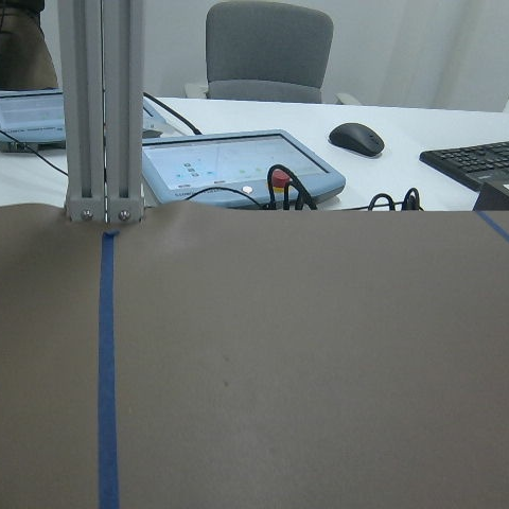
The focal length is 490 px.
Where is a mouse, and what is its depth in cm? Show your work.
Pixel: (357, 138)
Edge pixels: (333, 130), (384, 146)
Size in pixels = √((384 - 333)² + (146 - 130)²) = 53 px
True size ≈ 9.3 cm
Depth = focal length × true size / size in pixels = 490 × 9.3 / 53 = 86.0 cm
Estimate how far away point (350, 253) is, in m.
0.430
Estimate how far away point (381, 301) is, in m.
0.379
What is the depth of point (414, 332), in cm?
35.4
